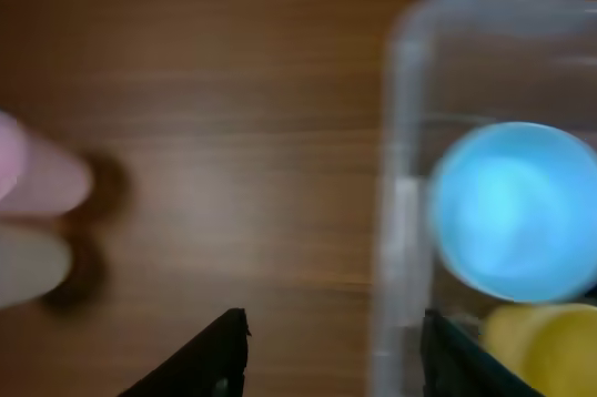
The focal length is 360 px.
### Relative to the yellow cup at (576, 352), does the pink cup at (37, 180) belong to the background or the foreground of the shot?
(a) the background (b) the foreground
a

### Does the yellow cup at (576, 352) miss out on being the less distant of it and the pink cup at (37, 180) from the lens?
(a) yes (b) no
b

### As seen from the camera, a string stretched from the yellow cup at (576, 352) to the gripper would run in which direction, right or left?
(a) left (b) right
a

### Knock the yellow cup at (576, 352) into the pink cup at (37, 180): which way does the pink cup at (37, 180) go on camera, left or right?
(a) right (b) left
b

